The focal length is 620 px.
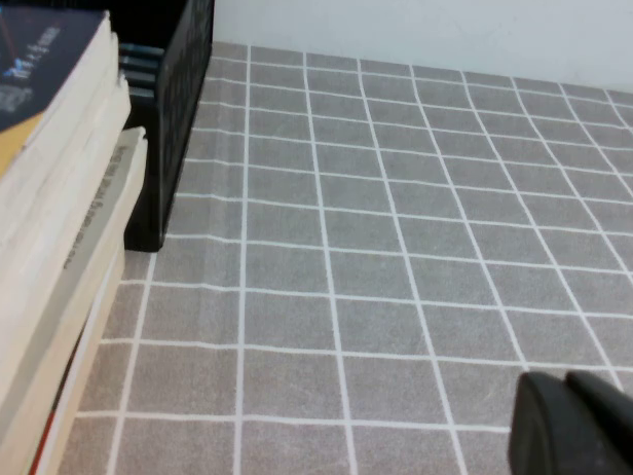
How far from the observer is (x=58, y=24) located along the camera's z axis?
0.738ft

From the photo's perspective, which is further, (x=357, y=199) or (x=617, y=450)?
(x=357, y=199)

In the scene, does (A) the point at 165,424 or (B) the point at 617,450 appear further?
(A) the point at 165,424

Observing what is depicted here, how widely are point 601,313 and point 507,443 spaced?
12.5 cm

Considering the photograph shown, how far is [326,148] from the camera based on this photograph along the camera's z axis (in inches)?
18.04

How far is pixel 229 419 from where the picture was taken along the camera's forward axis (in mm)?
271

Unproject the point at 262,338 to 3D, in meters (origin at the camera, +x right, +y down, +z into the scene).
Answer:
(-0.027, 0.051, 0.309)

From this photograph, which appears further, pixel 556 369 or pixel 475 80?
pixel 475 80

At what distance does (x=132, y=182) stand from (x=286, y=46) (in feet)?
1.177

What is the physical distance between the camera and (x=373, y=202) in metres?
0.417

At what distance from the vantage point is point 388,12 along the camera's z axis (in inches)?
22.08

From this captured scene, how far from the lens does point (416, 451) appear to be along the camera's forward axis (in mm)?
277

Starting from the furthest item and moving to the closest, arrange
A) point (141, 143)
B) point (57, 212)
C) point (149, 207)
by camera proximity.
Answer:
point (149, 207), point (141, 143), point (57, 212)

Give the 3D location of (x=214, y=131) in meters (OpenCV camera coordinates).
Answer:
(-0.073, -0.076, 0.449)

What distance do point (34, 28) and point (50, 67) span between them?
30 millimetres

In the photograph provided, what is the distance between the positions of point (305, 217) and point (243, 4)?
0.248 m

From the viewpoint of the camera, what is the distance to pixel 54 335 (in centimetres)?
18.3

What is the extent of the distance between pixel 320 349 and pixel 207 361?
57mm

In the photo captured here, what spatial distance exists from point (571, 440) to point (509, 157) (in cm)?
42.9

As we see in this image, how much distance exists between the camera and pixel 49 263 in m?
0.192

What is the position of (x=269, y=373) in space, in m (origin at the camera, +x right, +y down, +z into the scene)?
(-0.022, 0.065, 0.294)

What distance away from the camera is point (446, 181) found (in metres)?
0.452

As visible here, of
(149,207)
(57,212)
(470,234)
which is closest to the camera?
(57,212)
